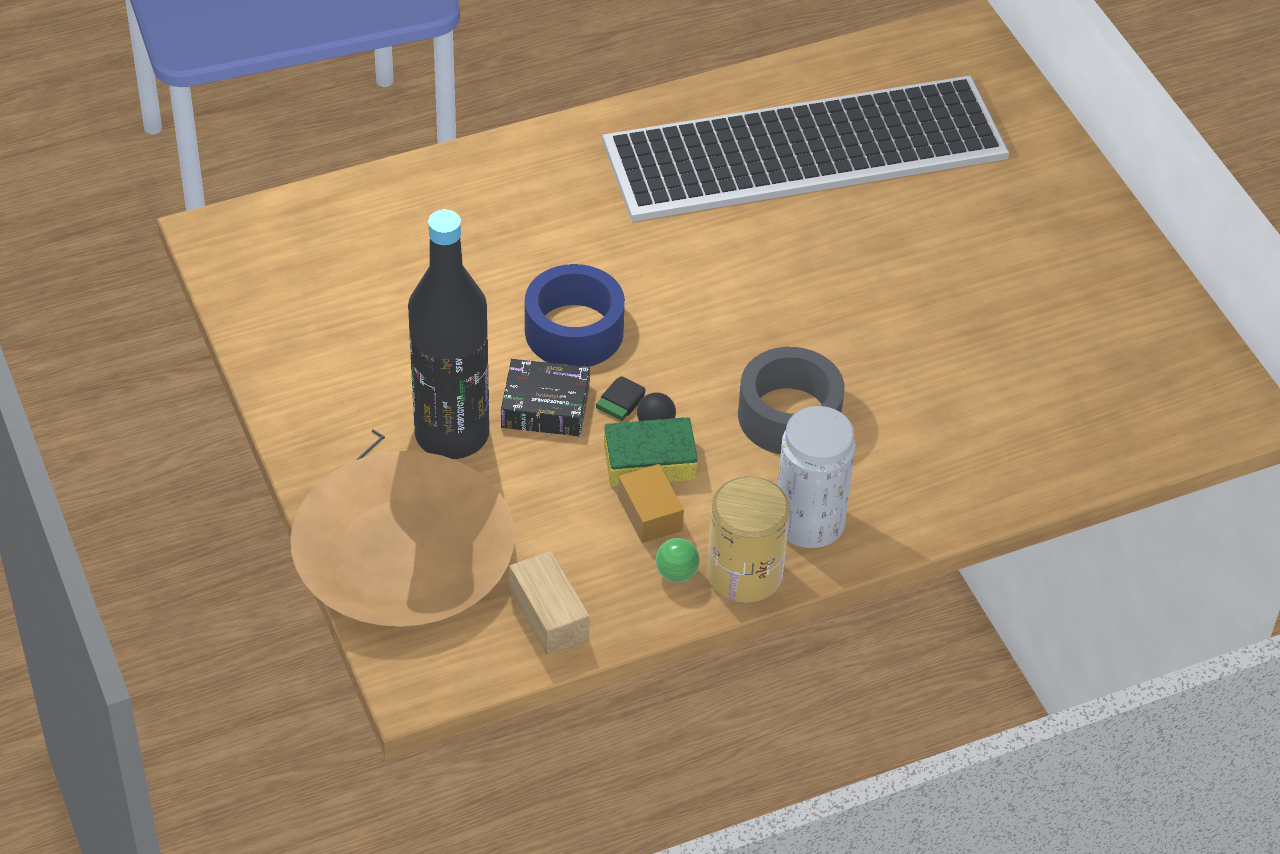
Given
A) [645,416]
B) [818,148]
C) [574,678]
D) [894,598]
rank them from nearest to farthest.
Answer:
[574,678]
[645,416]
[818,148]
[894,598]

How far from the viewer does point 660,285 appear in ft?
9.711

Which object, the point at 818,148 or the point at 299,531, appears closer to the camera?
the point at 299,531

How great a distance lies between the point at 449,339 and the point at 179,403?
1.461 metres

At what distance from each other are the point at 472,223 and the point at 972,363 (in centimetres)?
56.2

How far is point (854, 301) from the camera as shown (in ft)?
9.687

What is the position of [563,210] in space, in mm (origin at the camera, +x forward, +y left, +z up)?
(3029, 83, 236)

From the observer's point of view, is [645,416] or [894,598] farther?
[894,598]

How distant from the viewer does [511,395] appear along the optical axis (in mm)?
2813

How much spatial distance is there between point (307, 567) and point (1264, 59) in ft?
8.068

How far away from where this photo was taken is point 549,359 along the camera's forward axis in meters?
2.878

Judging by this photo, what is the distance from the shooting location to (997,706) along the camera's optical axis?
12.229 ft

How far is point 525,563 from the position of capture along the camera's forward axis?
266.3 centimetres

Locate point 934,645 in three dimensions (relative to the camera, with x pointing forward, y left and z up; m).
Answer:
(3.791, -0.402, -0.298)

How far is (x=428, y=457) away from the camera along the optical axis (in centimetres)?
276.5

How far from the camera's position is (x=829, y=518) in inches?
106.14

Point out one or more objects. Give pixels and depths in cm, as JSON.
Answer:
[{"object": "can", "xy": [748, 539], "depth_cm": 260.8}]

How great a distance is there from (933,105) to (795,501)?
651mm
